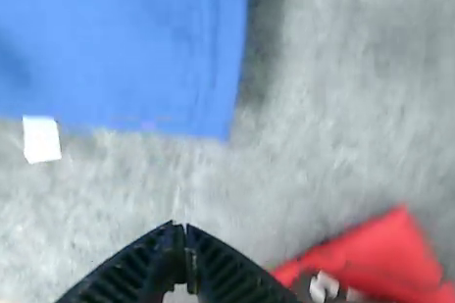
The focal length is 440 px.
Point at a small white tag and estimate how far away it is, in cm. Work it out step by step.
Pixel: (40, 131)
Opposite edges: (23, 140), (58, 139)
Apparent span = √((58 − 23)² + (140 − 139)²) = 35 px
Real span ≈ 1.6 cm
Distance = focal length × real span ÷ apparent span = 440 × 1.6 ÷ 35 = 20.1 cm
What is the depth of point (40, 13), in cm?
17.6
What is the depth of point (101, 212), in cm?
22.1
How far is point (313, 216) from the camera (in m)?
0.214
